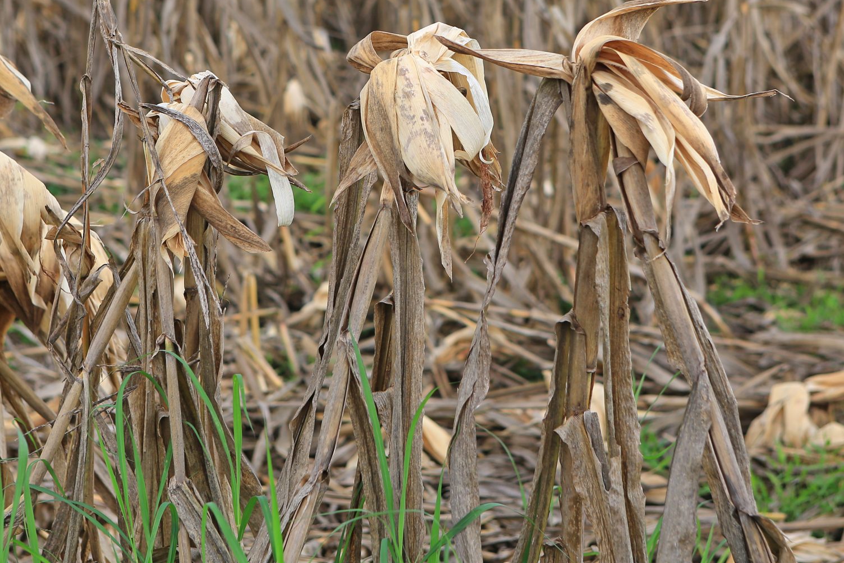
Camera distance of the corn husk at (641, 97)? Round it.
Its depth is about 1.2 meters.
